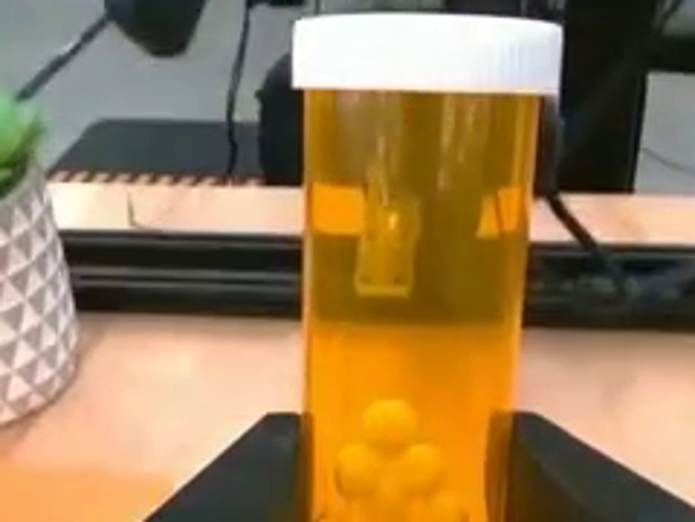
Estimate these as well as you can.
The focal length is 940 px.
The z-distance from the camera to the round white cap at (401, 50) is 8 centimetres.
